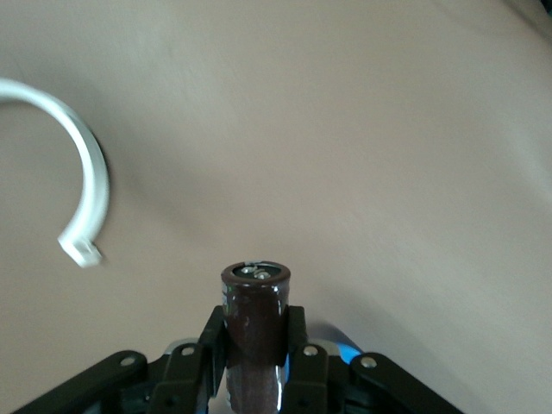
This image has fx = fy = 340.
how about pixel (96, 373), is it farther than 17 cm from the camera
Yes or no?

No

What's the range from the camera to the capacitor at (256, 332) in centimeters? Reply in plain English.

The scene depth at the capacitor at (256, 332) is 13.0 cm.

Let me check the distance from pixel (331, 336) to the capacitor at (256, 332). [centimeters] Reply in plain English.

Going straight from pixel (331, 336) to the capacitor at (256, 332) covers 22.0 cm.

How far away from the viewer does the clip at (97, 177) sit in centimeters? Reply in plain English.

The z-distance from the camera to the clip at (97, 177) is 28.7 cm.

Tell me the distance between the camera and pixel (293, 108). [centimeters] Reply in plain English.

Pixel (293, 108) lies at roughly 30.1 cm from the camera.

